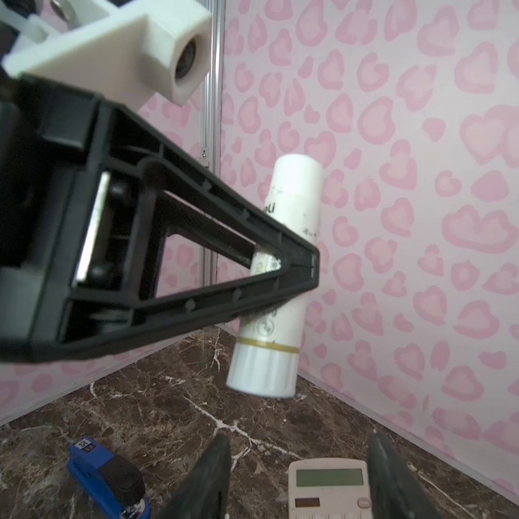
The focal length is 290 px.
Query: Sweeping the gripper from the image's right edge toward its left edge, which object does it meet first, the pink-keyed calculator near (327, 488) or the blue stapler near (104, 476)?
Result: the pink-keyed calculator
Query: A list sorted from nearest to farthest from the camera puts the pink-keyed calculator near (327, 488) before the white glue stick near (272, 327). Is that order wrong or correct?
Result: wrong
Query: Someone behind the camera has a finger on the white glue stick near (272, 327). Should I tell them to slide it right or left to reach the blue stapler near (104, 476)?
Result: left
